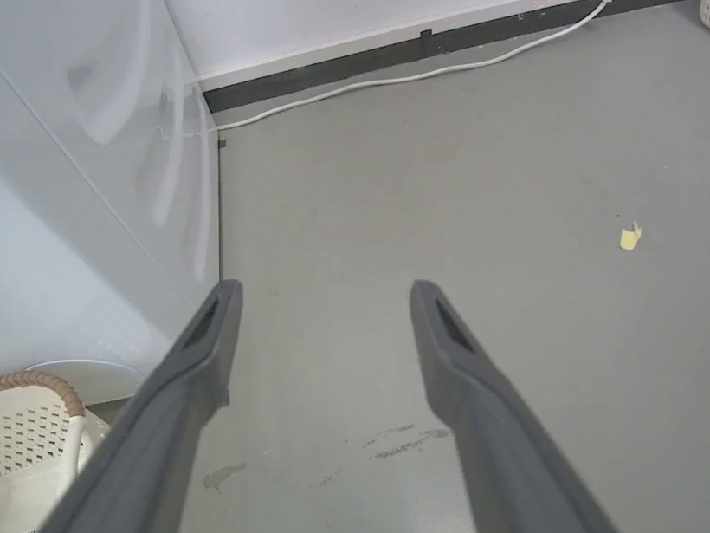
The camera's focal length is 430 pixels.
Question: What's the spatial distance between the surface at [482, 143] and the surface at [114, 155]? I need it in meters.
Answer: 0.51 m.

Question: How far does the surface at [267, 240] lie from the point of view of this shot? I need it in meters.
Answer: 0.58 m.

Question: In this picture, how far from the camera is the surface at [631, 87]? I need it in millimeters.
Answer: 678 mm.

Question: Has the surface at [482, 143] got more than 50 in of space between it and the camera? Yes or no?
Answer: No.

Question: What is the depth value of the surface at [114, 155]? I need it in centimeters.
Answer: 32 cm.

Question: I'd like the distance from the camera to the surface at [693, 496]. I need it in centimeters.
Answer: 37 cm.

